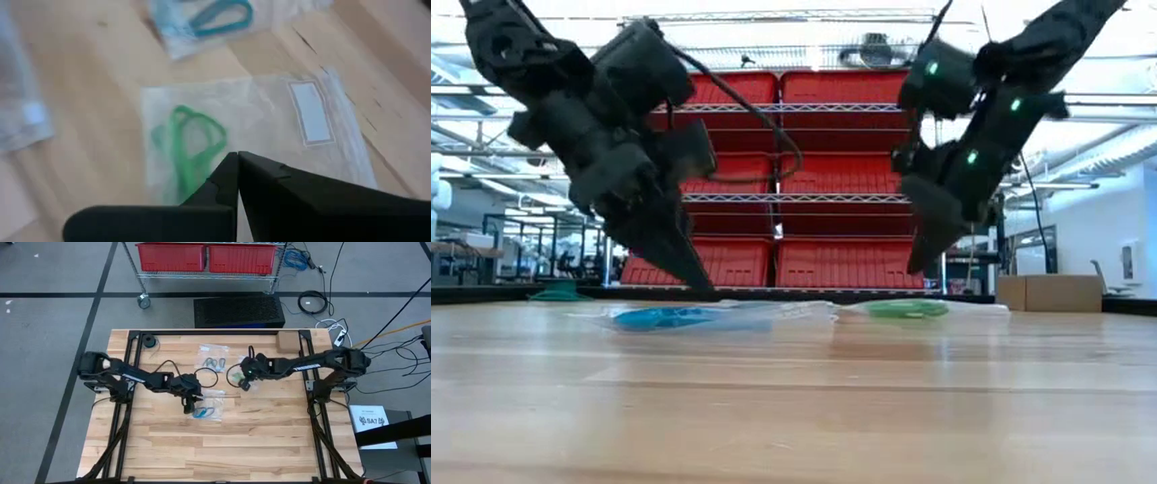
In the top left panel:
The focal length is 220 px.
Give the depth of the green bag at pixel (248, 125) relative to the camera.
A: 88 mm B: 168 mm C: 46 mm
B
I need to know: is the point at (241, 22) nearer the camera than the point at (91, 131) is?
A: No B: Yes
A
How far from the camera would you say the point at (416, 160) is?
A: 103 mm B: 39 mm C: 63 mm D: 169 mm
D
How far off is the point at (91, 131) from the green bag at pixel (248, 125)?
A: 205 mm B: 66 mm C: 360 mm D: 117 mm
D
